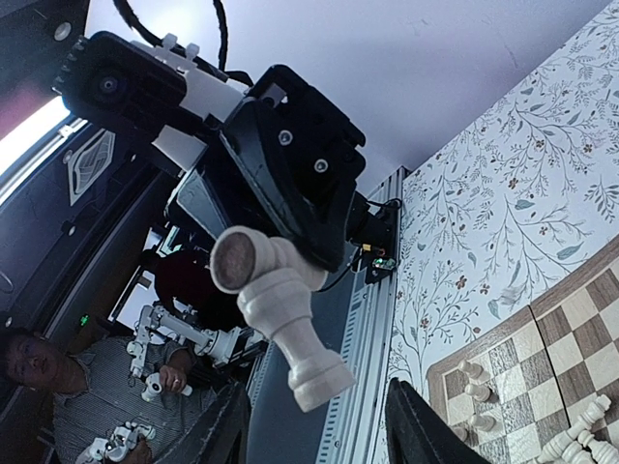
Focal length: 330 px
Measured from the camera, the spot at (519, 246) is 34.9 centimeters away.
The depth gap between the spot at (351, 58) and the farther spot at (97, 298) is 299.7 centimeters.
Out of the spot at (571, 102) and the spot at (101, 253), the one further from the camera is the spot at (101, 253).
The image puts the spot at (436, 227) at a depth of 52.9 centimeters.
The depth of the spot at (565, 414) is 17.9 centimeters.
